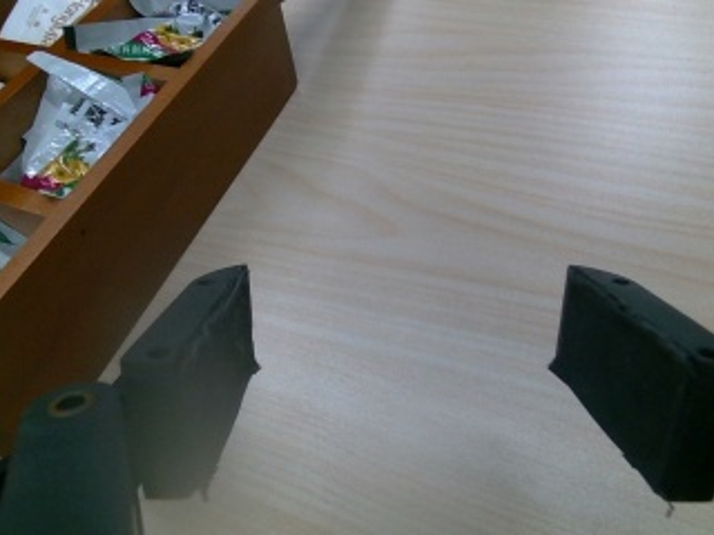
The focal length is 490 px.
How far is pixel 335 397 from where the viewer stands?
0.512 feet

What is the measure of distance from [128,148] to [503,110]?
0.518 feet

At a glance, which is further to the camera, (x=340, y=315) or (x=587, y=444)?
(x=340, y=315)

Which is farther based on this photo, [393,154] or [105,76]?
[393,154]

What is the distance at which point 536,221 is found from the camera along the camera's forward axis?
0.607 ft

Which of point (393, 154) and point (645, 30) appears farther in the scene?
point (645, 30)

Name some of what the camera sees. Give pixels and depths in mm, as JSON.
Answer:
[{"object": "box wall", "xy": [148, 190], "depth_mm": 166}]

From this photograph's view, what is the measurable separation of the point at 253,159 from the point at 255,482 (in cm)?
13.7

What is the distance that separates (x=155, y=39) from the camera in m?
0.195

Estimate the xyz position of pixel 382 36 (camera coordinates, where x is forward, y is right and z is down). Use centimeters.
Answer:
(26.1, 1.4, -12.5)

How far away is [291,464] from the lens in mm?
146

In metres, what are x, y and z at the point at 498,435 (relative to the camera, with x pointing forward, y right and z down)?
(0.145, 0.043, 0.051)

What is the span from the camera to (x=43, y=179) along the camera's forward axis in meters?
0.160

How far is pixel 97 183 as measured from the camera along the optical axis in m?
0.146

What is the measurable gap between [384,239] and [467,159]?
5.4 cm

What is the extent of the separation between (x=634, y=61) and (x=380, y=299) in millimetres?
176

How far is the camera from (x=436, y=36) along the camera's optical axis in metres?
0.256

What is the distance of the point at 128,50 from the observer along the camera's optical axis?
0.191m
